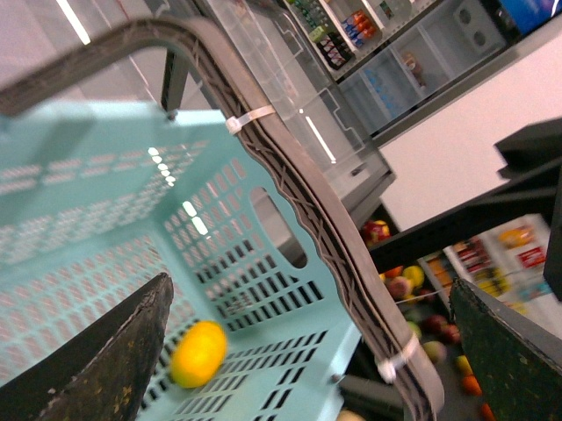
hand-frame displacement to the lemon @ x=198, y=357 (meters; positive means right and up and forward) = [-0.098, -0.256, 0.173]
